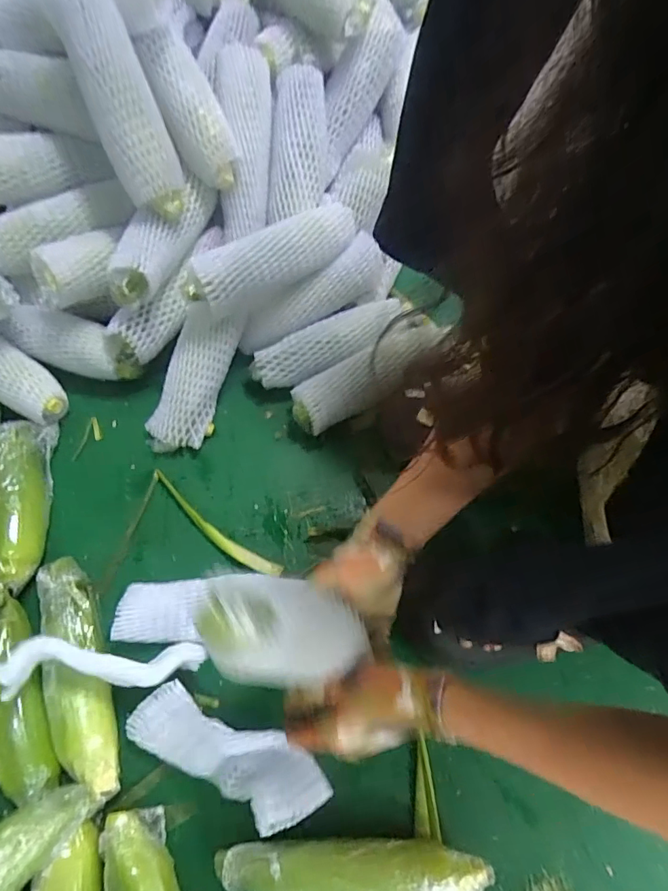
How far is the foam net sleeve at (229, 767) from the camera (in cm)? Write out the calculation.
Edge pixels: (149, 694), (314, 813)
Physical size ≈ 19.6 cm
Apparent size = √((314 - 149)² + (813 - 694)²) = 203 px
Focal length ≈ 470 px
Depth = focal length · physical size / apparent size = 470 · 19.6 / 203 = 45.4 cm
